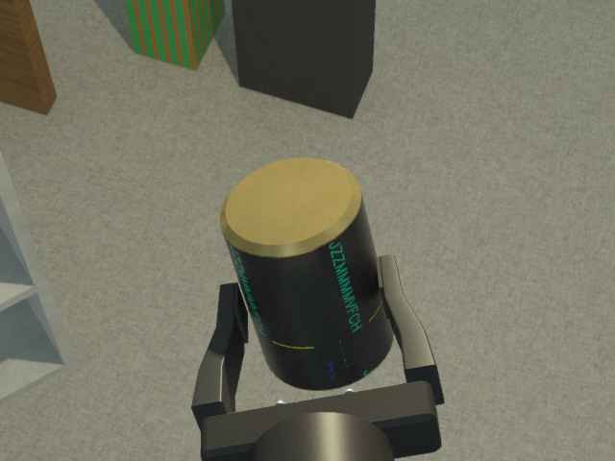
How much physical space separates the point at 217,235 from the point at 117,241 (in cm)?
14.8

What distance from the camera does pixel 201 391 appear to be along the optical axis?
70.4cm

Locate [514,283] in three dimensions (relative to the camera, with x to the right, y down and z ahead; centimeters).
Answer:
(30.0, 7.7, 208.2)

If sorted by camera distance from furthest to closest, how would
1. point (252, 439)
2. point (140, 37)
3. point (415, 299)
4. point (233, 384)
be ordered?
point (140, 37)
point (415, 299)
point (233, 384)
point (252, 439)

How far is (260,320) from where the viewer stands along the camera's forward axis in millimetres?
756

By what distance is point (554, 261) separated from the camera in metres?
2.100

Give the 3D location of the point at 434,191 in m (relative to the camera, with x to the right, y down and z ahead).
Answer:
(0.191, -0.058, 2.163)

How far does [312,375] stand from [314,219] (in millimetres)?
97

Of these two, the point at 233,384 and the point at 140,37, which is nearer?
the point at 233,384

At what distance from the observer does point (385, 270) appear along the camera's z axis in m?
0.743

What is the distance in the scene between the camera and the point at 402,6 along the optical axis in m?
2.341

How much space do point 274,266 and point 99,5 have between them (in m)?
1.712

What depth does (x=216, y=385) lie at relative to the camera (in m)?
0.705

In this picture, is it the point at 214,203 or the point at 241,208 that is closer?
the point at 241,208

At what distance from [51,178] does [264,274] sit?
1.512 m

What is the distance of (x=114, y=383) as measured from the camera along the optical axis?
2.012 metres

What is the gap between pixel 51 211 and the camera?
215.5 centimetres

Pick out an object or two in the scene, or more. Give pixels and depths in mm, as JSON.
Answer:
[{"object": "can", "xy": [308, 272], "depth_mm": 717}]
